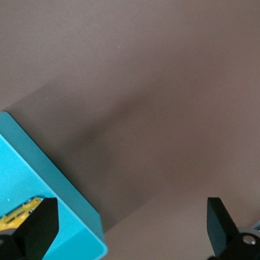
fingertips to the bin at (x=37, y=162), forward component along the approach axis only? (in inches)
10.2

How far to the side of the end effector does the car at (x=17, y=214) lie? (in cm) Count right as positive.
-24.4

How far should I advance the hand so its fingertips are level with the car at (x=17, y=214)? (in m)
0.302

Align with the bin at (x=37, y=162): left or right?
left

